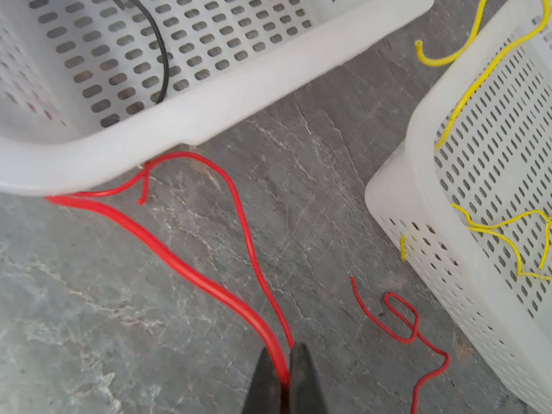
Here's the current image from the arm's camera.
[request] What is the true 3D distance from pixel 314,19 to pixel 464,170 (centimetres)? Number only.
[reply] 17.1
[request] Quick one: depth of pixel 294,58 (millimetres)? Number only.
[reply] 132
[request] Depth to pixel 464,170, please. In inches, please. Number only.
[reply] 11.2
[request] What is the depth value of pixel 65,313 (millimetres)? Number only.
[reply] 187
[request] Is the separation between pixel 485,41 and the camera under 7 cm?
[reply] No
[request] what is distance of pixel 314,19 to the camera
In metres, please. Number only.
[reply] 0.254
